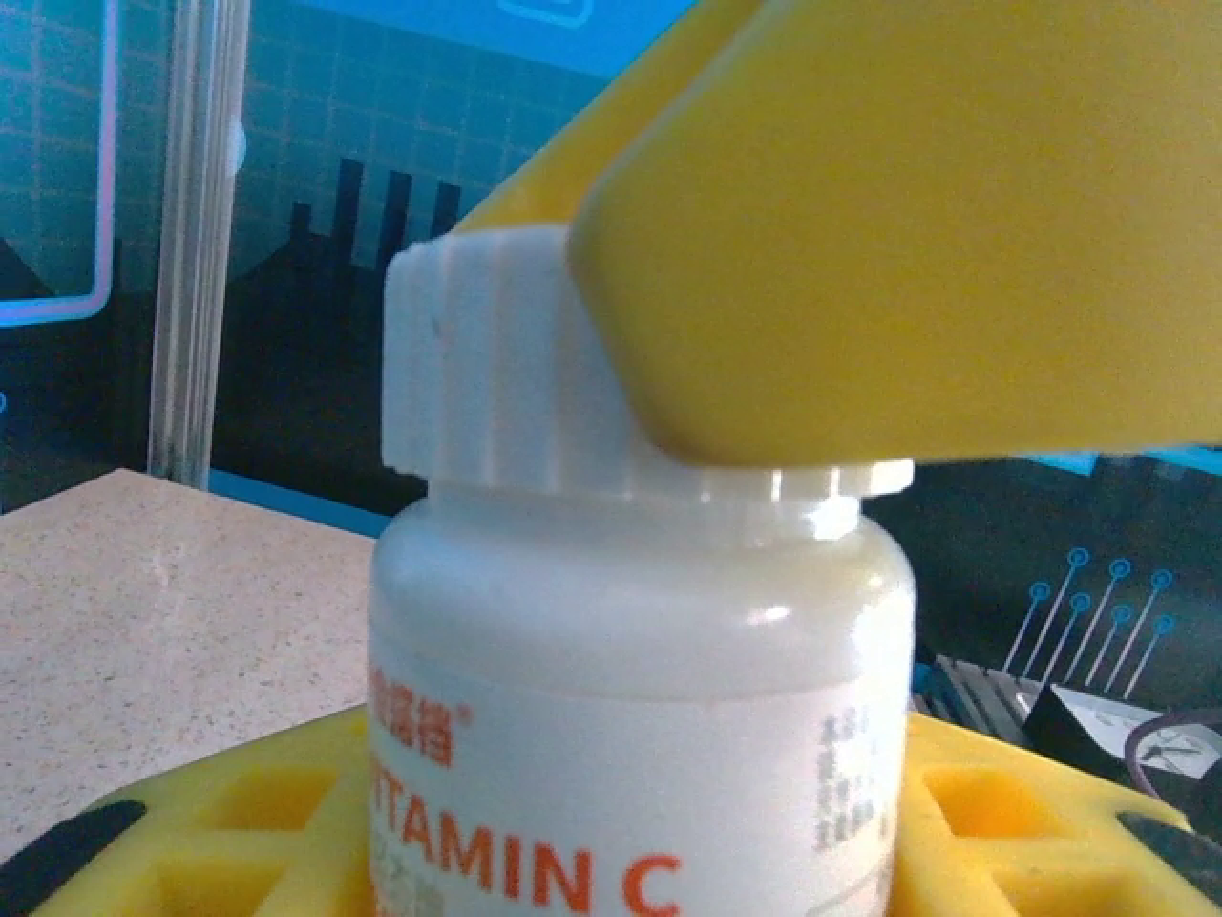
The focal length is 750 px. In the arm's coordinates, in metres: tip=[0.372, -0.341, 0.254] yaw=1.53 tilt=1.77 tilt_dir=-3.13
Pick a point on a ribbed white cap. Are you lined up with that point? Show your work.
Ribbed white cap: at (485, 365)
Going straight down, the gripper lands: below the image
Error right in the image ≈ -0.019 m
Error up in the image ≈ -0.035 m, after correcting for the viewing angle (in raw pixels, the point is above the landing spot)
Image right, in the arm's axes = (cos(yaw), sin(yaw)) = (cos(1.53), sin(1.53)) = (0.041, 0.999)
Image up, in the arm's axes = (-sin(yaw), cos(yaw)) = (-0.999, 0.041)
Move = error right × image right + error up × image up = -0.019 × (0.041, 0.999) + (-0.035) × (-0.999, 0.041) = (0.034, -0.020) m
New position = tip + move = (0.372, -0.341) + (0.034, -0.020) = (0.406, -0.361) m
Distance to move = √(0.034² + (-0.020)²) = 0.039 m
Lined up (within 0.02 m)? 0.039 ≥ 0.02, so no
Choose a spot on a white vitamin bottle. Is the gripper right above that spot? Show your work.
White vitamin bottle: at (629, 669)
Going straight down, the gripper lands: below the image
Error right in the image ≈ -0.006 m
Error up in the image ≈ -0.042 m, after correcting for the viewing angle (in raw pixels, the point is above the landing spot)
Image right, in the arm's axes = (cos(yaw), sin(yaw)) = (cos(1.53), sin(1.53)) = (0.041, 0.999)
Image up, in the arm's axes = (-sin(yaw), cos(yaw)) = (-0.999, 0.041)
Move = error right × image right + error up × image up = -0.006 × (0.041, 0.999) + (-0.042) × (-0.999, 0.041) = (0.042, -0.008) m
New position = tip + move = (0.372, -0.341) + (0.042, -0.008) = (0.414, -0.349) m
Distance to move = √(0.042² + (-0.008)²) = 0.043 m
Lined up (within 0.02 m)? 0.043 ≥ 0.02, so no
